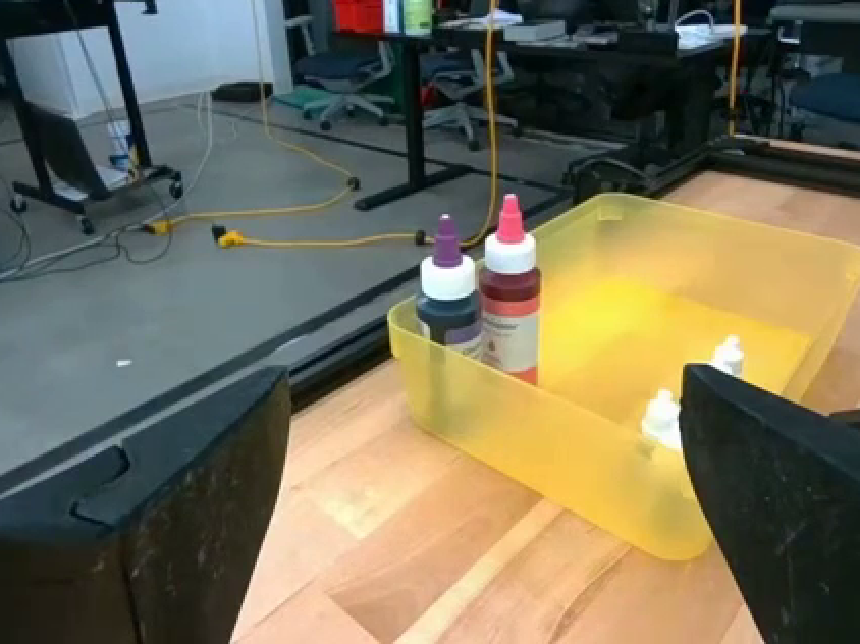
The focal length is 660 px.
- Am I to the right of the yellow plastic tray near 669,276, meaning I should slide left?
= no
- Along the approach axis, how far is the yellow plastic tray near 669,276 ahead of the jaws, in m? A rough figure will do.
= 0.37
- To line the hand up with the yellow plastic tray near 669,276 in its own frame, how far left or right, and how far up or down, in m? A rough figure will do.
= 0.17 right, 0.11 down
